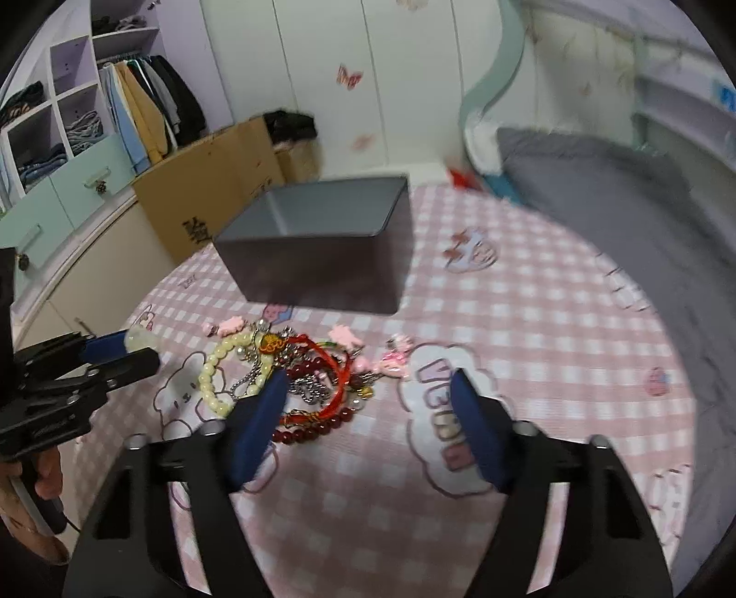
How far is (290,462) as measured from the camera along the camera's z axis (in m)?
0.14

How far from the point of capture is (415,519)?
4.10 inches

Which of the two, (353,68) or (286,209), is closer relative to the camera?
(286,209)

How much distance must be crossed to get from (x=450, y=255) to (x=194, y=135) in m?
1.39

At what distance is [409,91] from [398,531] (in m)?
1.43

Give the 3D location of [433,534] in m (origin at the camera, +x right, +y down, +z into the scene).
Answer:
(0.031, 0.109, 0.097)

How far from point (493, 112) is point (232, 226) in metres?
1.36

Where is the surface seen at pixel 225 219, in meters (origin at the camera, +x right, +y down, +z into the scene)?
(-0.440, -0.252, 0.785)

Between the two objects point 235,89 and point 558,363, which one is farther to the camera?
point 235,89

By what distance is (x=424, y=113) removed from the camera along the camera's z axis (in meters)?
1.11

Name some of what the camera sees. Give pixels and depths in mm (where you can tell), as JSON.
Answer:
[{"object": "pink checked tablecloth", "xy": [529, 322], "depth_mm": 172}, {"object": "red bracelets", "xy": [322, 405]}]

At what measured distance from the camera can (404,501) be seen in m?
0.11

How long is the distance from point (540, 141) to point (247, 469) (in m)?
1.26

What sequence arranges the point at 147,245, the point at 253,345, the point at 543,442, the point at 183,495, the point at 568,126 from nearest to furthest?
the point at 543,442 → the point at 183,495 → the point at 253,345 → the point at 147,245 → the point at 568,126

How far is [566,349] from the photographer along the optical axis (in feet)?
0.49

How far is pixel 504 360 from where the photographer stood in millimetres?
156

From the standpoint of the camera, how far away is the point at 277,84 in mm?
1018

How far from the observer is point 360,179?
0.23 meters
